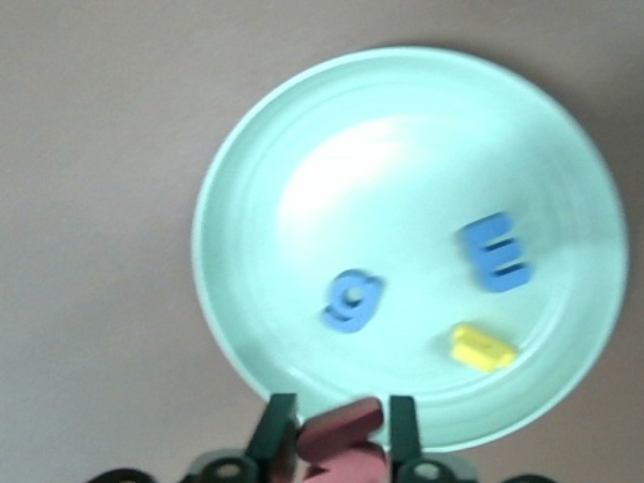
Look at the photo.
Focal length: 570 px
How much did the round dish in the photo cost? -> Can't tell from the photo.
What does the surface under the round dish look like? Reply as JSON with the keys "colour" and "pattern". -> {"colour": "greyish-brown", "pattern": "plain"}
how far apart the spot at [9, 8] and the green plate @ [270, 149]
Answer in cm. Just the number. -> 14.9
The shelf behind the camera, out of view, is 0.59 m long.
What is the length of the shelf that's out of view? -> 0.59 m
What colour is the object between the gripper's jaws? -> Dull red or pinkish.
